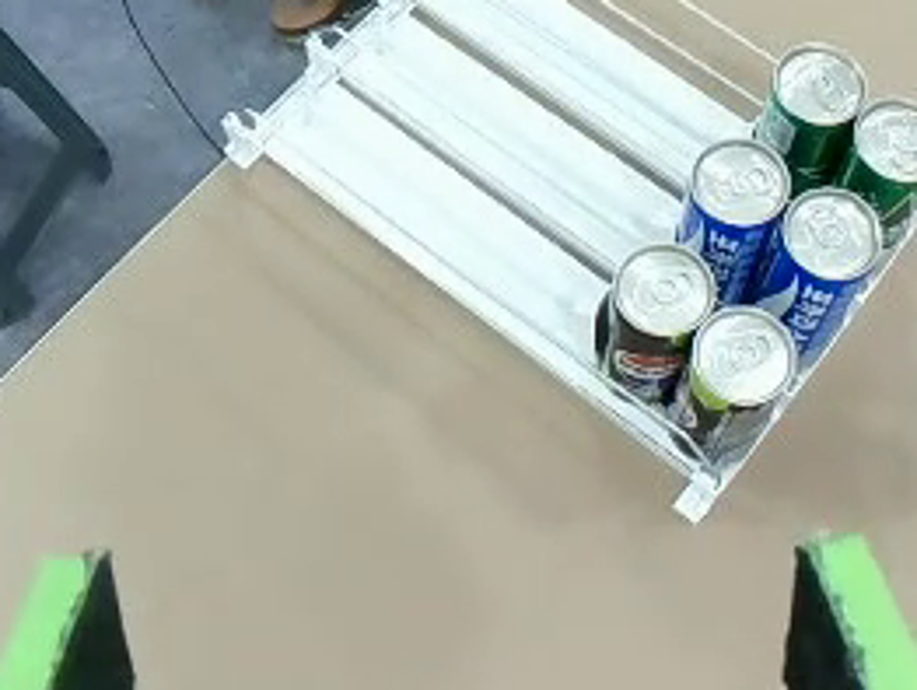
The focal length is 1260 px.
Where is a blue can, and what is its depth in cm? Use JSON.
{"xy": [740, 187], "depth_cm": 62.9}
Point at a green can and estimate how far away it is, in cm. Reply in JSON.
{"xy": [894, 166], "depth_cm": 63.1}
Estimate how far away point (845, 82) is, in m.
0.656
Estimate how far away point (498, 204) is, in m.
0.785
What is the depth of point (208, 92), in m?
1.896
